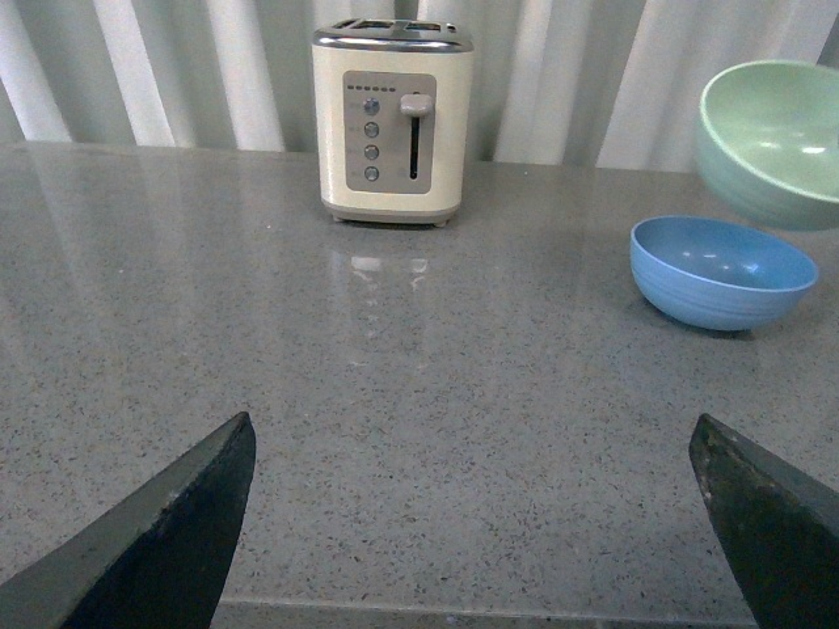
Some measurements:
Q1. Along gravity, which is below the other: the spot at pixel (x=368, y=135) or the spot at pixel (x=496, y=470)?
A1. The spot at pixel (x=496, y=470).

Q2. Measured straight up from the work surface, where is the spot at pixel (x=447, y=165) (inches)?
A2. 3.0 inches.

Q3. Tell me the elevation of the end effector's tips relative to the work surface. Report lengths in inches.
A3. 5.7 inches.

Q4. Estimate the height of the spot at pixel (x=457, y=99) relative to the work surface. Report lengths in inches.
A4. 5.4 inches.

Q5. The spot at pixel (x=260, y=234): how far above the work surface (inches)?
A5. 0.0 inches.

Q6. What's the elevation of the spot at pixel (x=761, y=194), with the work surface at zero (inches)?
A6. 4.7 inches.

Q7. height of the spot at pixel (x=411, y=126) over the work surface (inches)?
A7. 4.5 inches.

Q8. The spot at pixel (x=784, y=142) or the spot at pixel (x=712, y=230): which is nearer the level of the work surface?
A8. The spot at pixel (x=712, y=230).

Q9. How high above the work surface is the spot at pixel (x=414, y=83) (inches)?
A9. 5.9 inches.

